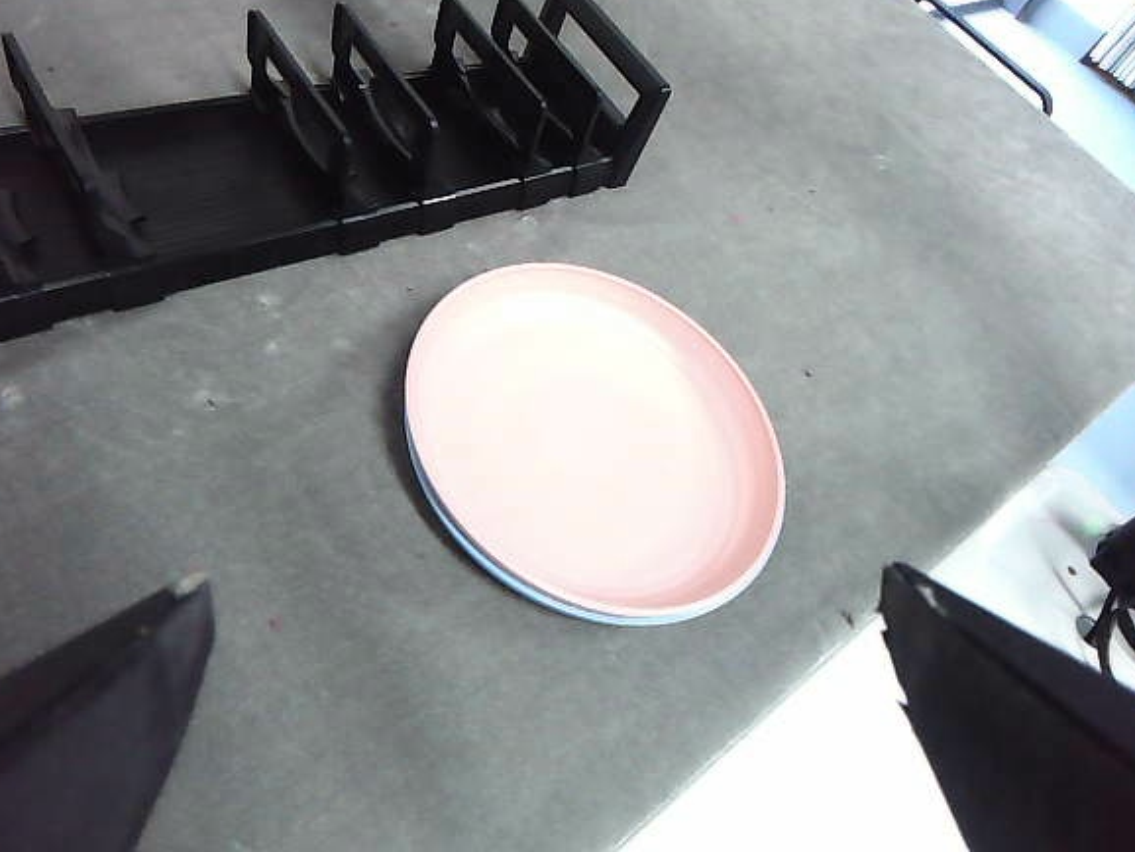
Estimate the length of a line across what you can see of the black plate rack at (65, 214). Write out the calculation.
Real size ≈ 13.2 cm
Edge pixels: (252, 13), (315, 256)
Size in the image = √((315 − 252)² + (256 − 13)²) = 251 px
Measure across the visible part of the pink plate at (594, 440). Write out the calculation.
Real size ≈ 19.8 cm
Edge pixels: (413, 351), (776, 533)
Size in the image = √((776 − 413)² + (533 − 351)²) = 406 px
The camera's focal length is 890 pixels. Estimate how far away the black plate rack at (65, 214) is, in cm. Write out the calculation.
Distance from the camera = focal length × real size / size in the image = 890 × 13.2 / 251 = 46.8 cm
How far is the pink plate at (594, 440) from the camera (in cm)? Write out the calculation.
Distance from the camera = focal length × real size / size in the image = 890 × 19.8 / 406 = 43.4 cm
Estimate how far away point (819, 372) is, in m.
0.563
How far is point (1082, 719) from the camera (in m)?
0.082
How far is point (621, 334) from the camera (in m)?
0.507
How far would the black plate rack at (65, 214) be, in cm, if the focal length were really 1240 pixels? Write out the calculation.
Distance from the camera = focal length × real size / size in the image = 1240 × 13.2 / 251 = 65.2 cm
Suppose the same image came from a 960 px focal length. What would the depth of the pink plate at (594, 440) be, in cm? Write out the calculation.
Distance from the camera = focal length × real size / size in the image = 960 × 19.8 / 406 = 46.8 cm
